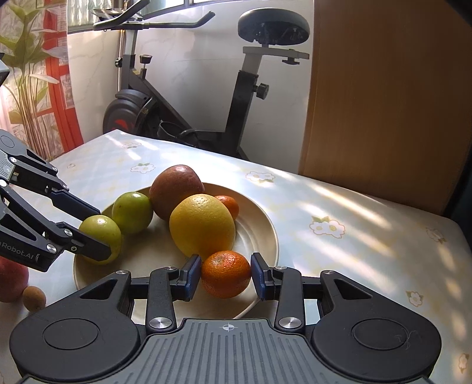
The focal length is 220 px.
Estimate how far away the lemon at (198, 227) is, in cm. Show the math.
Real span ≈ 5.4 cm
Edge pixels: (172, 238), (230, 214)
Span in the image = √((230 - 172)² + (238 - 214)²) = 63 px
Distance = focal length × real span / span in the image = 220 × 5.4 / 63 = 18.9 cm
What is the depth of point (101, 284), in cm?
7.5
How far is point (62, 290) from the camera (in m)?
0.168
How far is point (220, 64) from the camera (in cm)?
87.6
